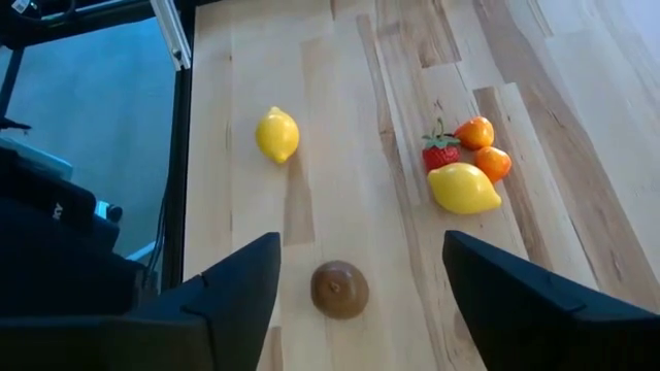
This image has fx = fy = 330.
(1) Tell me which way, left or right, the TCP should go for the strawberry. Answer in JSON.
Solution: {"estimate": "right"}
(2) How far is the brown rounded fruit from where the fingertips are in metres? Answer in JSON.
Solution: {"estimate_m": 0.168}
(3) If the end effector travels 0.3 meters straight along where it's pointed, does it stop short of the lemon? Answer in JSON.
Solution: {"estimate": false}
(4) Give the lateral move that would center the gripper on the lemon. Measure in metres. Answer in JSON. Positive means right.
Solution: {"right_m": -0.068}
